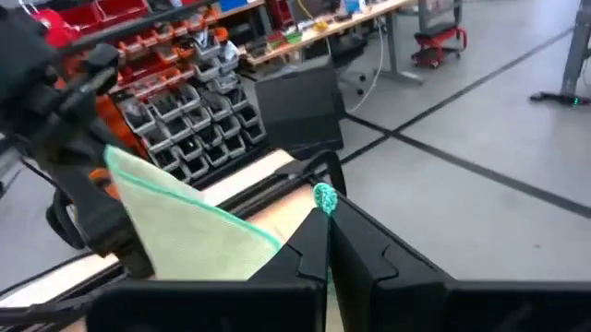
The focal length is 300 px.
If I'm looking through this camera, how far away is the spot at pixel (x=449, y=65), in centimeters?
The spot at pixel (x=449, y=65) sits about 293.5 cm away.
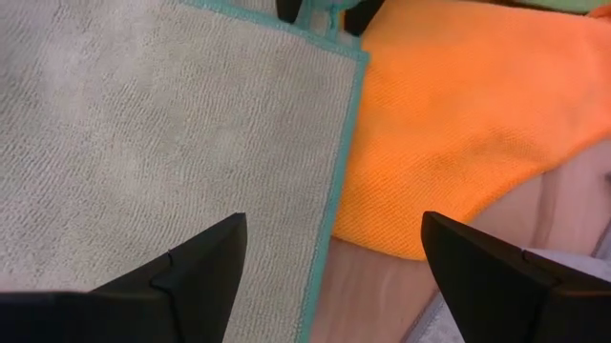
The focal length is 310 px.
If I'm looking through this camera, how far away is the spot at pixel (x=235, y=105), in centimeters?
The spot at pixel (x=235, y=105) sits about 17.6 cm away.
